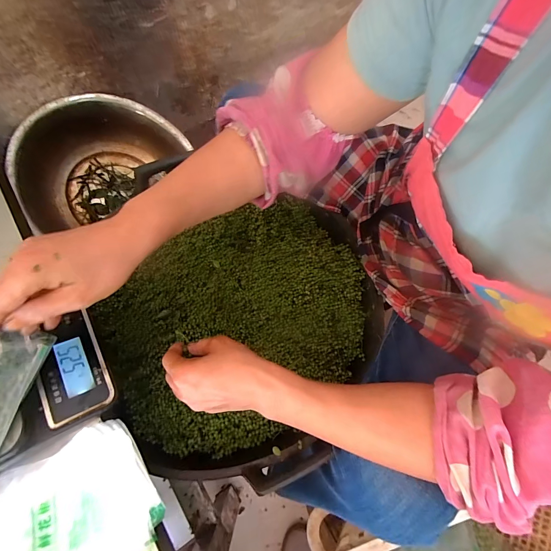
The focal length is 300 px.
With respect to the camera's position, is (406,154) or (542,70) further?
(406,154)

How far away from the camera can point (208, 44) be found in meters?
0.63

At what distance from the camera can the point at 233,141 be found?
0.944 feet

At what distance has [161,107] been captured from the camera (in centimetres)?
68.4

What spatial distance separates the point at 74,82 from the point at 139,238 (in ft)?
1.65

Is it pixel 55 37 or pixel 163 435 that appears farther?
pixel 55 37

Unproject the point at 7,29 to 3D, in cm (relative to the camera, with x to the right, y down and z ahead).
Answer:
(-40.0, -36.8, 44.4)

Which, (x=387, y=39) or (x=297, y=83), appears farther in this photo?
(x=297, y=83)

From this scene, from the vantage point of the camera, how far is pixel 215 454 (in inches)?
16.57

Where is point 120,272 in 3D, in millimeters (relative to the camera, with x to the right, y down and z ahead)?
(-132, -3, 252)

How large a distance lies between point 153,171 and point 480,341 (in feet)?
1.69

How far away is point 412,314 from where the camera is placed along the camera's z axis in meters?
0.39

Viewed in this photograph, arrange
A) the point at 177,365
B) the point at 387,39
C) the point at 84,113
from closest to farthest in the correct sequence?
the point at 387,39 < the point at 177,365 < the point at 84,113

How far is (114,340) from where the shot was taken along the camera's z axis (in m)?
0.49

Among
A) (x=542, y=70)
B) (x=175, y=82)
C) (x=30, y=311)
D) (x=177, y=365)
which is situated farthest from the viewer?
(x=175, y=82)

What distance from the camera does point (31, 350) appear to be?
29.0cm

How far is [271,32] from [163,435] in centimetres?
85.0

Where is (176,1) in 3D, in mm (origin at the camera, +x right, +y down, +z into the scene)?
(-178, -493, 535)

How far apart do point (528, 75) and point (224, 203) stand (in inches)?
9.48

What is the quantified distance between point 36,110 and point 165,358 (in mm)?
555

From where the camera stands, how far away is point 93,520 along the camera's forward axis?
28.1 cm

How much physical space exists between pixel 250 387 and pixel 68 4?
24.84 inches

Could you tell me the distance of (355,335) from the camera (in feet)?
1.58
